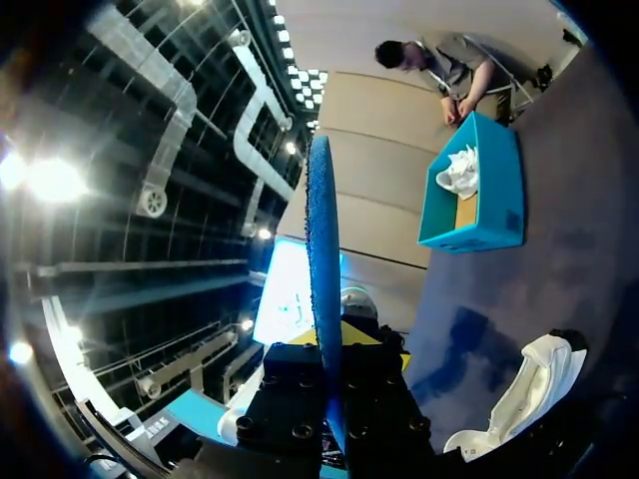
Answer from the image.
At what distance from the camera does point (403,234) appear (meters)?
2.06
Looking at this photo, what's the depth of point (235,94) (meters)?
3.86
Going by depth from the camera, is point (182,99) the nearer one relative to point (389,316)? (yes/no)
No
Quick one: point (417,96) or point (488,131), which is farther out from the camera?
point (417,96)
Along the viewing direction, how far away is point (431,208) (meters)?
0.69
